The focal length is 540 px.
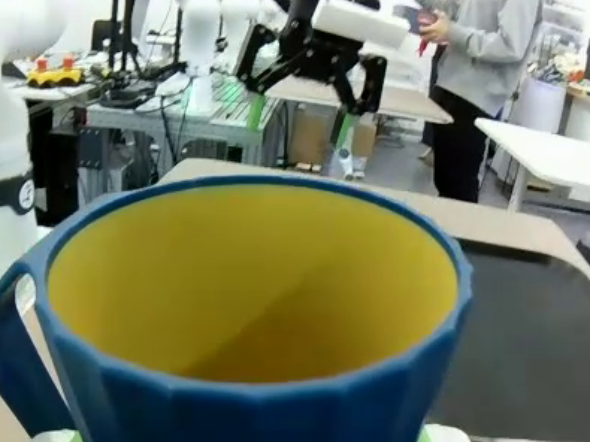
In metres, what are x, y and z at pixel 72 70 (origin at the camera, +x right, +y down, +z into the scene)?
(-0.777, -0.532, 1.736)

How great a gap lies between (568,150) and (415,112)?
46.8 centimetres

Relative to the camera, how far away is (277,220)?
121 mm

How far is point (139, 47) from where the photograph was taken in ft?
7.489

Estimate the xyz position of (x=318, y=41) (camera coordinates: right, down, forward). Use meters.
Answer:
(0.024, -0.171, 0.493)

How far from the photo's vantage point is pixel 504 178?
3.807 meters

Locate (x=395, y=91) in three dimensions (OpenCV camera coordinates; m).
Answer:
(0.346, -0.442, 1.796)

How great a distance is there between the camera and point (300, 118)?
3.497m

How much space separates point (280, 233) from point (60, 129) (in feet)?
7.774

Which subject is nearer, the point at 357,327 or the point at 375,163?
the point at 357,327

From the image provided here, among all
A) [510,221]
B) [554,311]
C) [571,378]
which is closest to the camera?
[571,378]

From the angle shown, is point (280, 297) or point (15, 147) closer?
point (280, 297)

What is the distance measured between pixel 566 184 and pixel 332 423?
123.6cm

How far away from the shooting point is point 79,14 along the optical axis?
3602mm

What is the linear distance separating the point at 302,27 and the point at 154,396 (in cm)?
46.7

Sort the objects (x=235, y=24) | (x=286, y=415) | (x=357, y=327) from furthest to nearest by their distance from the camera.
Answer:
(x=235, y=24), (x=357, y=327), (x=286, y=415)

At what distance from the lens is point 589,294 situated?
0.568 m

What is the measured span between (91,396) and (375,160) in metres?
4.050

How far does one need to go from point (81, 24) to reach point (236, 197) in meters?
4.124

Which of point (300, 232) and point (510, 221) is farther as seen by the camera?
point (510, 221)

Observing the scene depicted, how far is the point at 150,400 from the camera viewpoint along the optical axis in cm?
6.2

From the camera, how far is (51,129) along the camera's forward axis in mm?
2235

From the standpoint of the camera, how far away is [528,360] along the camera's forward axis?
1.446ft
